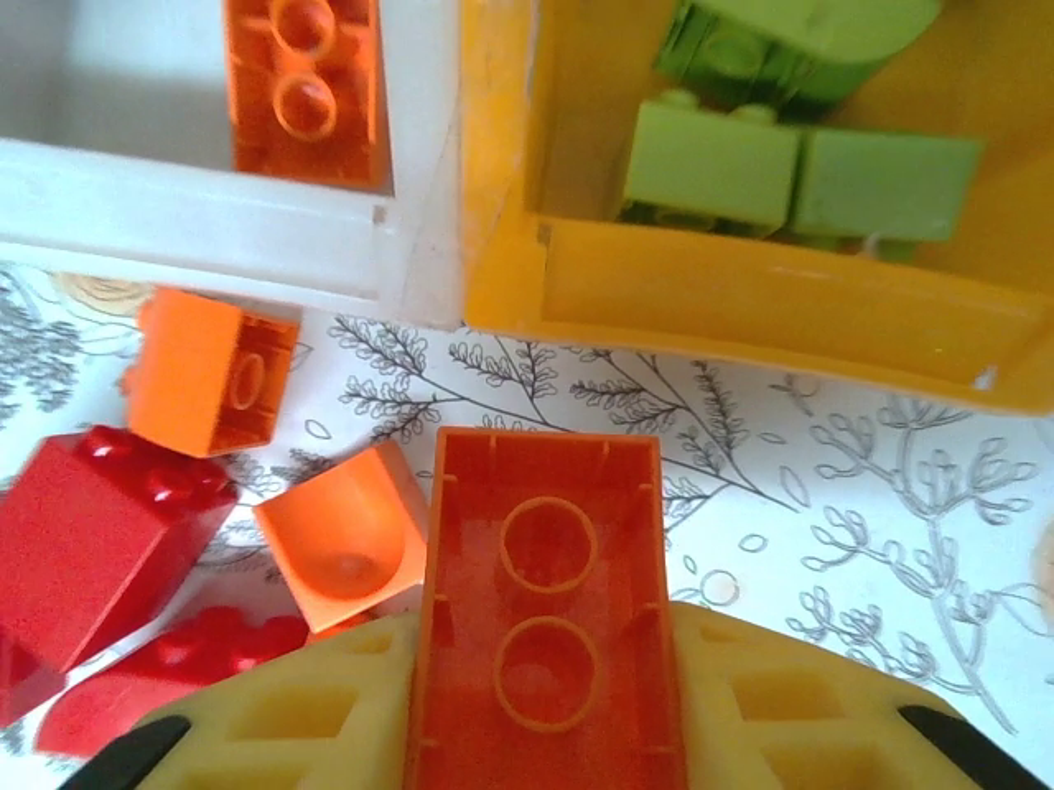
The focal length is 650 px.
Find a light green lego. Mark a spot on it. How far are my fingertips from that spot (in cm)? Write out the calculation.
Where the fingertips would meet: at (540, 639), depth ~ 9.3 cm
Light green lego: at (868, 185), depth ~ 12.1 cm
Forward = object depth - fingertip depth = 12.1 - 9.3 = 2.8 cm
Right of the fingertips ~ 6.3 cm
Down from the fingertips ~ -7.5 cm
Distance = sqrt(forward**2 + right**2 + down**2) = sqrt(2.8**2 + 6.3**2 + (-7.5)**2) = 10.2 cm
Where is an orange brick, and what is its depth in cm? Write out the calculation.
Pixel: (341, 534)
Opposite edges: (322, 474), (385, 598)
Apparent span = sqrt((385 - 322)**2 + (598 - 474)**2) = 139 px
Actual span ~ 3.1 cm
Distance from the camera = focal length * actual span / apparent span = 650 * 3.1 / 139 = 14.5 cm
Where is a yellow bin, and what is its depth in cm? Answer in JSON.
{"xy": [952, 325], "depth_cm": 11.6}
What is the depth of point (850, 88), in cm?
13.6
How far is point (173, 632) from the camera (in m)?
0.142
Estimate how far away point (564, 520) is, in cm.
8.3
